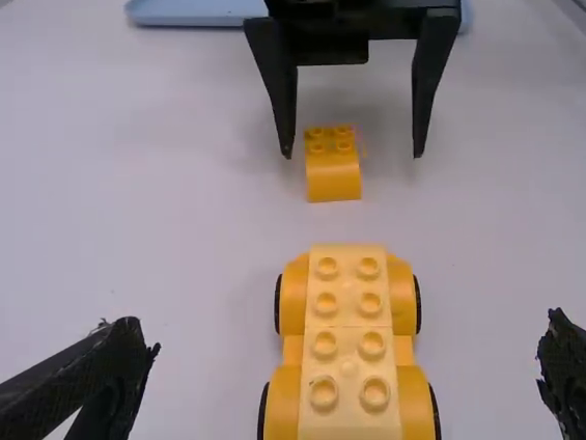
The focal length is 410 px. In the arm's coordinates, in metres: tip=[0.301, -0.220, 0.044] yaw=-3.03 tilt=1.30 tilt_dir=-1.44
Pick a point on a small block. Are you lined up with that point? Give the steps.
Small block: pixel (333, 181)
Spot straight below the gripper: (350, 414)
Gap right in the image ≈ -0.008 m
Gap up in the image ≈ 0.136 m
Image right, in the arm's axes = (cos(yaw), sin(yaw)) = (cos(-3.03), sin(-3.03)) = (-0.994, -0.111)
Image up, in the arm's axes = (-sin(yaw), cos(yaw)) = (0.111, -0.994)
Move = gap right · image right + gap up · image up = -0.008 · (-0.994, -0.111) + 0.136 · (0.111, -0.994) = (0.023, -0.134) m
Goal = tip + move = (0.301, -0.220) + (0.023, -0.134) = (0.324, -0.354) m
Length of the move = √(0.023² + (-0.134)²) = 0.136 m
Lined up (within 0.02 m)? 0.136 ≥ 0.02, so no
